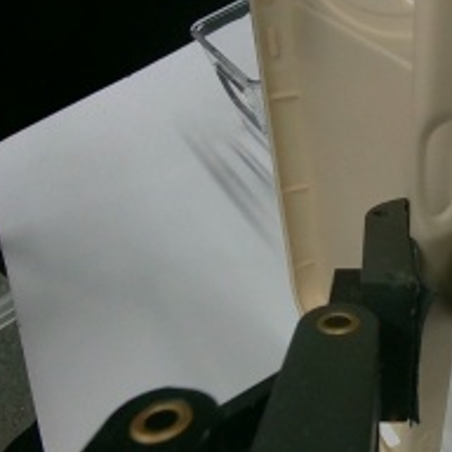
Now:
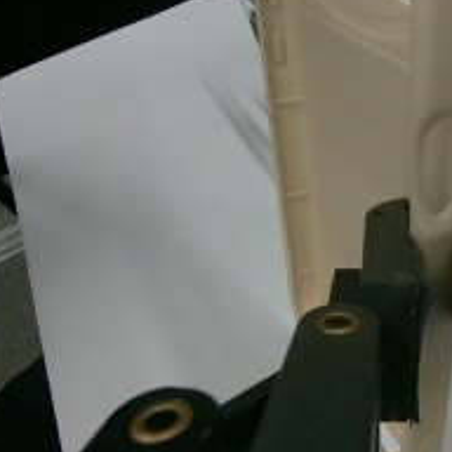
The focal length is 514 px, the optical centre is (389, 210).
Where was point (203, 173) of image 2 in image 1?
[186, 221]
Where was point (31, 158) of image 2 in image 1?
[22, 224]
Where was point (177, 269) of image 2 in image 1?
[165, 317]
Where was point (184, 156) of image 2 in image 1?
[167, 207]
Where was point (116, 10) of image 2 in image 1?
[102, 71]
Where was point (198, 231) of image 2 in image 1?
[184, 278]
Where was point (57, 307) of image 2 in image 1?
[52, 365]
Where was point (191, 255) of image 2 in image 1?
[178, 302]
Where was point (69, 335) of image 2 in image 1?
[64, 391]
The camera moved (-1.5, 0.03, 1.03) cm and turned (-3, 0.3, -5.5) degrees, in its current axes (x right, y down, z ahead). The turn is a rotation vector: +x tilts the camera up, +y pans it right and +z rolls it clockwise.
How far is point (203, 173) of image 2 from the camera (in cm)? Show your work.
Match in image 1: (186, 221)
Lens distortion: small
With the camera's turn undone = (186, 221) rotated by (3, -0.3, 5.5) degrees = (184, 174)
Parallax in x = 184 - 203 = -19 px
Pixels from centre = 184 - 389 = -205 px
Depth = (focal length * move right - pixels from centre * move ahead) / parallax = (514 * (-1.5) - (-205) * 1.03) / (-19) = (-771 - (-211.15)) / (-19) = -559.85 / (-19) = 29.5 cm
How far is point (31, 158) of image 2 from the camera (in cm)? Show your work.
Match in image 1: (22, 224)
Lens distortion: small
With the camera's turn undone = (22, 224) rotated by (3, -0.3, 5.5) degrees = (19, 162)
Parallax in x = 19 - 31 = -12 px
Pixels from centre = 19 - 389 = -370 px
Depth = (focal length * move right - pixels from centre * move ahead) / parallax = (514 * (-1.5) - (-370) * 1.03) / (-12) = (-771 - (-381.1)) / (-12) = -389.9 / (-12) = 32.5 cm
